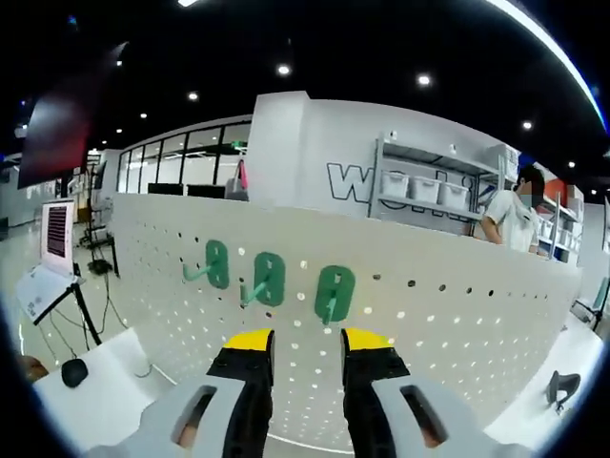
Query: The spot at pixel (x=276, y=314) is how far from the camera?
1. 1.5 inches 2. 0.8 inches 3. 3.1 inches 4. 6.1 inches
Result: 4. 6.1 inches
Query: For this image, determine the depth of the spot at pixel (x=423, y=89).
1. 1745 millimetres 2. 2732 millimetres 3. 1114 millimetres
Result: 1. 1745 millimetres
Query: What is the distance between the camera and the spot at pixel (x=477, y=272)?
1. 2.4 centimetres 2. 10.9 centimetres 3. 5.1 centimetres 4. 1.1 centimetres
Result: 2. 10.9 centimetres
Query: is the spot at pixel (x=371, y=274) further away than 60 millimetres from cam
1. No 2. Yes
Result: 2. Yes
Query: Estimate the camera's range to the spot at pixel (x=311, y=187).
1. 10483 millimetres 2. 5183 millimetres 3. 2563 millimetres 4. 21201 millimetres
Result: 3. 2563 millimetres
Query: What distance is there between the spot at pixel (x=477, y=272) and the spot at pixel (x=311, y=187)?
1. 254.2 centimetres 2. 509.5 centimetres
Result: 1. 254.2 centimetres
